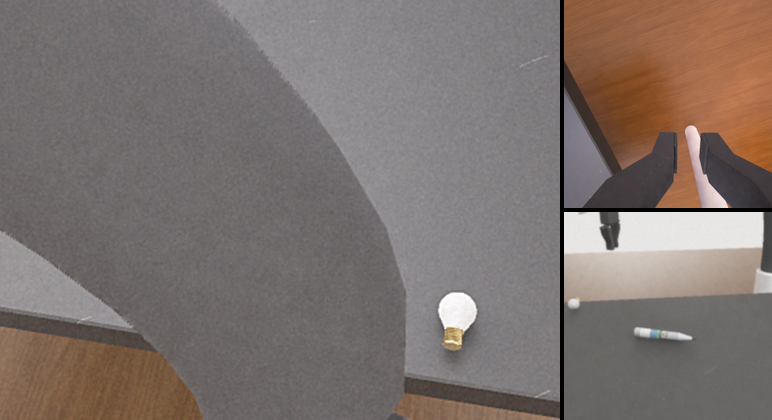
please estimate depth for the surface at (594, 166)
Answer:
About 22.3 centimetres from the camera.
Camera distance of the surface at (565, 165)?
Answer:
The surface at (565, 165) sits about 22.3 centimetres away.
What depth does the camera see the surface at (603, 34) at?
Answer:
Looks like 94.2 centimetres.
what depth is the surface at (767, 35) at
Answer:
It's 92.6 centimetres away.
Please determine how far apart the surface at (603, 34) and the surface at (619, 0) are.
Answer:
About 22.2 centimetres.
How far into the scene is the surface at (762, 97), counting from the camera?
Answer:
Approximately 103.7 centimetres.
Depth to the surface at (769, 21), please.
Answer:
It's about 90.5 centimetres away.
Is the surface at (619, 0) nearer than 50 centimetres to the camera or not? Return a boolean.
Answer:
false
